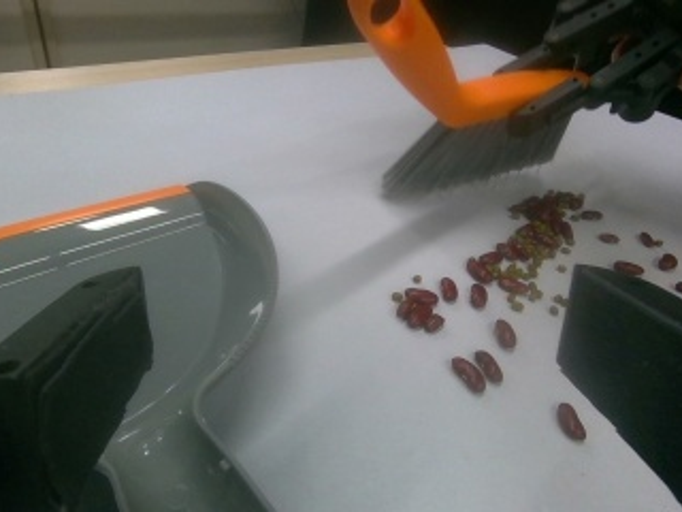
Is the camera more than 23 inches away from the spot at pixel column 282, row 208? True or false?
False
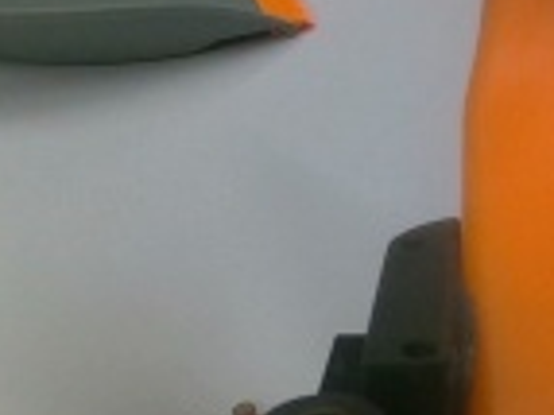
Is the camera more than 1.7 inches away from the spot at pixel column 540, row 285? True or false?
True
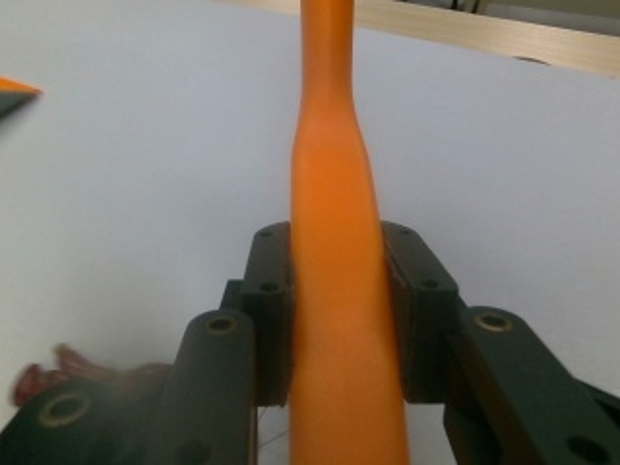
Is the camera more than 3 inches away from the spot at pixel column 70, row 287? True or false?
True
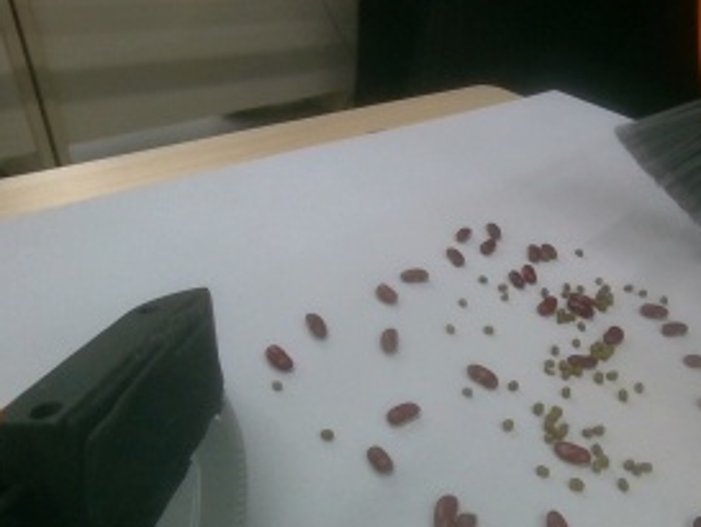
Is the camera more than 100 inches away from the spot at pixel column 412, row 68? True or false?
False
